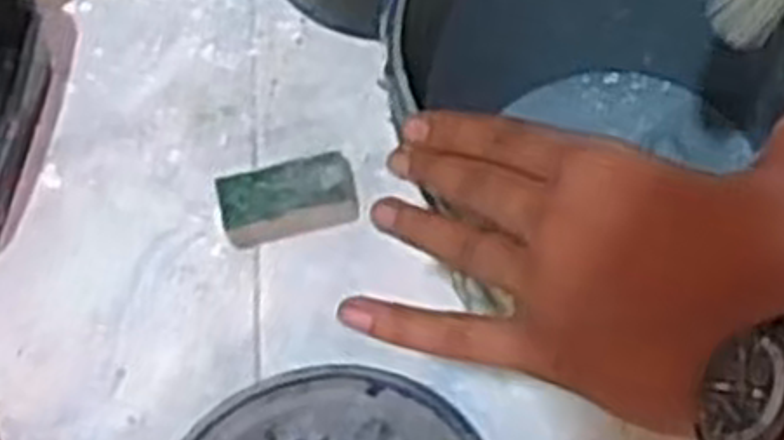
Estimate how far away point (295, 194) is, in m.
0.692
